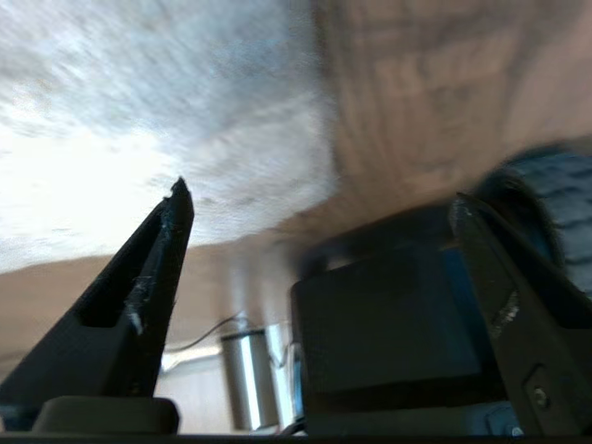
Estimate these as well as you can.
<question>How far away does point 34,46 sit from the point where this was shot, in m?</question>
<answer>0.142 m</answer>
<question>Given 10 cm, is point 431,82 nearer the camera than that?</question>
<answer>No</answer>
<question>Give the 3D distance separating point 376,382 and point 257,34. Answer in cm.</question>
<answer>25.8 cm</answer>
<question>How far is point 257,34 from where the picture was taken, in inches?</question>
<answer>6.2 in</answer>
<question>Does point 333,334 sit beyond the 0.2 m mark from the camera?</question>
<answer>Yes</answer>
